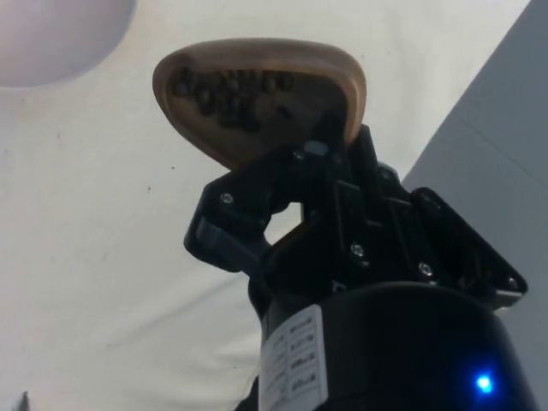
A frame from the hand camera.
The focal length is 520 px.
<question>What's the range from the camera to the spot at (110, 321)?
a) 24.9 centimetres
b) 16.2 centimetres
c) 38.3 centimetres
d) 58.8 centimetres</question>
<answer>d</answer>
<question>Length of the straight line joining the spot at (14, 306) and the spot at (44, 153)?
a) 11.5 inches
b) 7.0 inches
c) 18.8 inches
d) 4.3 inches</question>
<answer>b</answer>
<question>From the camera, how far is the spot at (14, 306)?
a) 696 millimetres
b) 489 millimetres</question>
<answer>b</answer>
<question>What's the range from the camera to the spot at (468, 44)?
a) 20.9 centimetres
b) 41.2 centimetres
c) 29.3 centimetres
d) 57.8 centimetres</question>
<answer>d</answer>
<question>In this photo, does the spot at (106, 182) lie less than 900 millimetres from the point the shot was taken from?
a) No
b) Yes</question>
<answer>b</answer>
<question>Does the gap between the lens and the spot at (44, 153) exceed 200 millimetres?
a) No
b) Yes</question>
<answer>b</answer>
